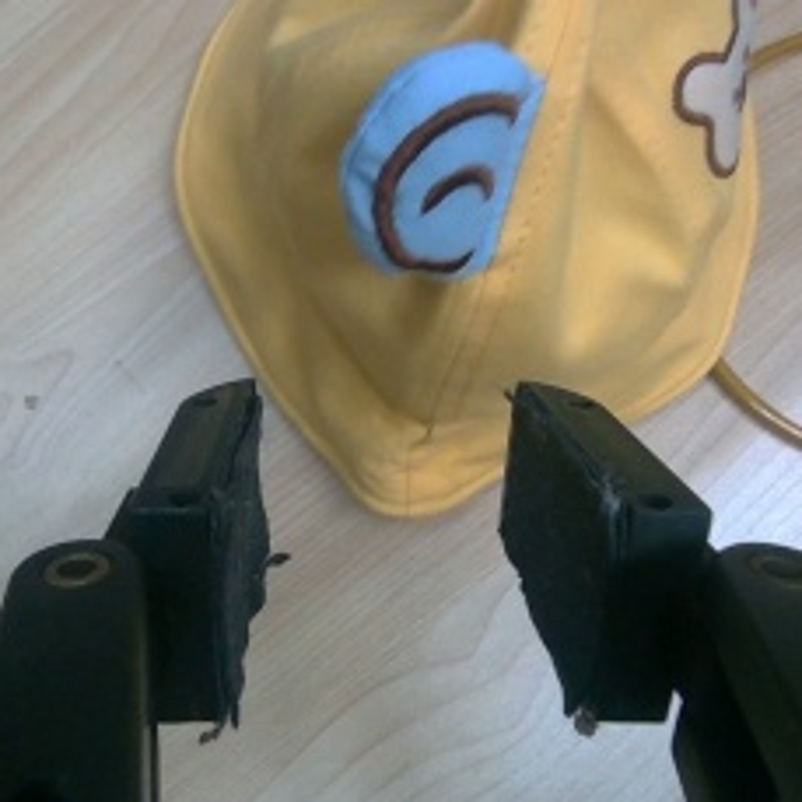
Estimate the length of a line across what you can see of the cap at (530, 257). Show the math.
True size ≈ 17.9 cm
Edge pixels: (201, 257), (747, 257)
Apparent size = 747 - 201 = 546 px
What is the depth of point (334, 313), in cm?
19.9
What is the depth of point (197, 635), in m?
0.08
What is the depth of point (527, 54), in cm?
14.6
